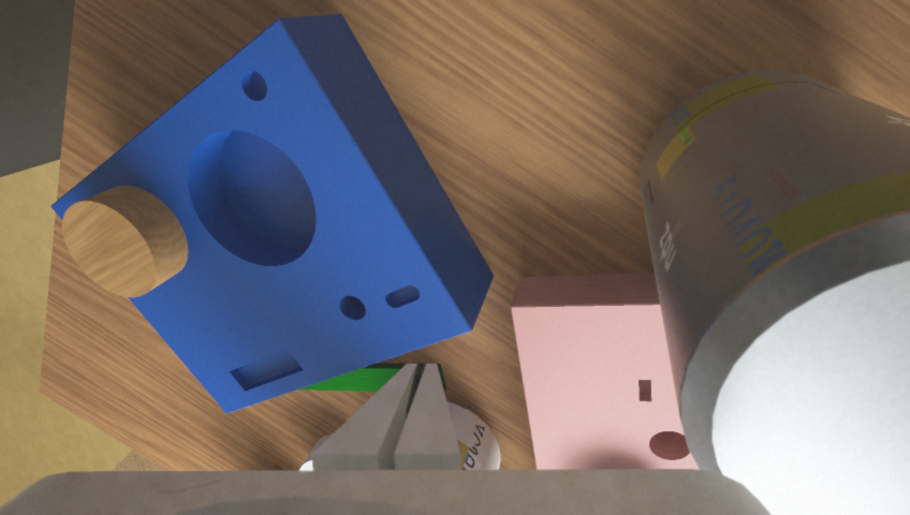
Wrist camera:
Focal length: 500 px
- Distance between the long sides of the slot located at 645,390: 0.5 centimetres
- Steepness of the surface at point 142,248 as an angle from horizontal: 1 degree
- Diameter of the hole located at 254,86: 0.9 centimetres
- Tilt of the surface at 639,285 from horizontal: 90 degrees
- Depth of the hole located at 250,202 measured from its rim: 1.7 centimetres
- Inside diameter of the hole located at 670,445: 1.6 centimetres
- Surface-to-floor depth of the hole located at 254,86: 0.5 centimetres
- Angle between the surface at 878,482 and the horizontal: 0 degrees
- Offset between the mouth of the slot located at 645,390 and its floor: 0.5 centimetres
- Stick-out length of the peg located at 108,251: 1.7 centimetres
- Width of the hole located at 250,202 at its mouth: 5.2 centimetres
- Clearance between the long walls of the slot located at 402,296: 0.7 centimetres
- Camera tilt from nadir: 31 degrees
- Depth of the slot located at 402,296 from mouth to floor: 0.4 centimetres
